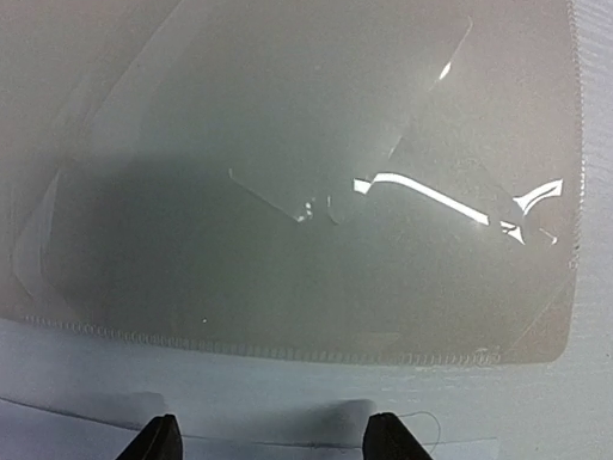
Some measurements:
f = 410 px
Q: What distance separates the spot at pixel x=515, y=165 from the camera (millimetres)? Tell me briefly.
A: Roughly 101 mm.
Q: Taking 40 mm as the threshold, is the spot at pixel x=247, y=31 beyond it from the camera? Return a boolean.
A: True
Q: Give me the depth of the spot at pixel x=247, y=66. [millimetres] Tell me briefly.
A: Approximately 97 mm.
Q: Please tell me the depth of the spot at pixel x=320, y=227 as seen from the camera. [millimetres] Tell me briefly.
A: Maybe 100 mm.
